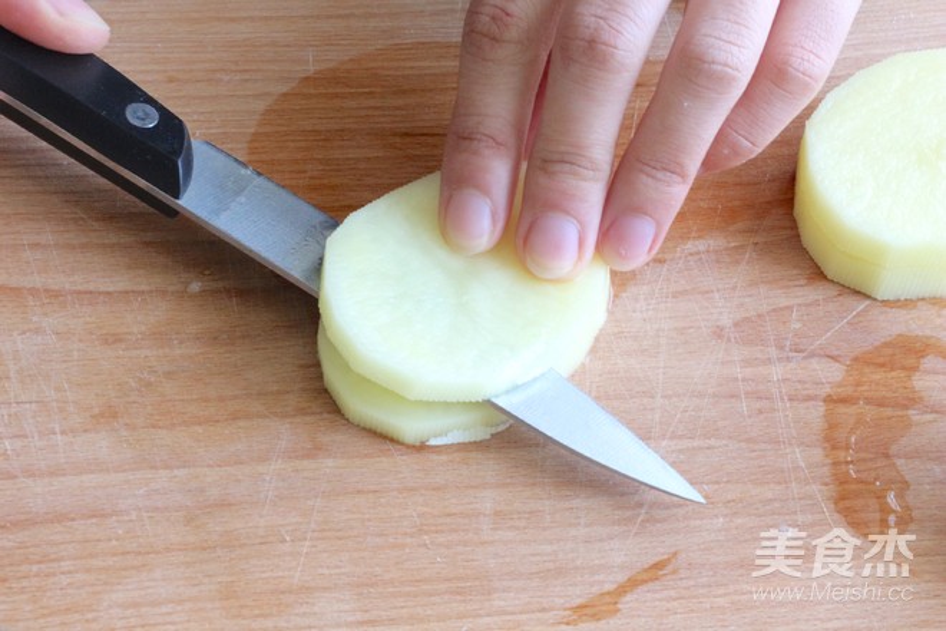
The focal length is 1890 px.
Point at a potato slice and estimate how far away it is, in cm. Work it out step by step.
Location: (449, 306)
Edges: (323, 271), (589, 346)
Size in the image = sqrt((589 - 323)^2 + (346 - 271)^2) = 276 px
True size ≈ 5.6 cm
Depth = focal length * true size / size in the image = 1890 * 5.6 / 276 = 38.3 cm
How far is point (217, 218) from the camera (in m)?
0.392
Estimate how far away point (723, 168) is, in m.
0.413
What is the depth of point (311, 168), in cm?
42.0
